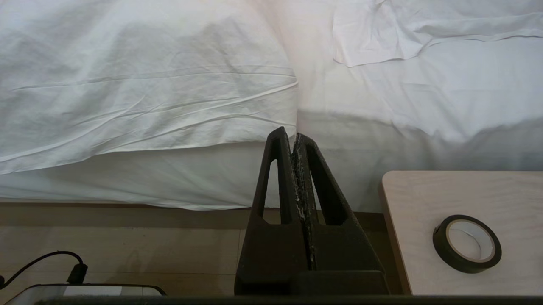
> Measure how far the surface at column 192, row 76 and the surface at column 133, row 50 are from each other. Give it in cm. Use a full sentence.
The surface at column 192, row 76 and the surface at column 133, row 50 sit about 7.3 cm from each other.
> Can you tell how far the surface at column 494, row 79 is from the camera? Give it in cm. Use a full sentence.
In camera coordinates, the surface at column 494, row 79 has a depth of 36.4 cm.
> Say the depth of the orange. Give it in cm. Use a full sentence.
I can't spot any orange.
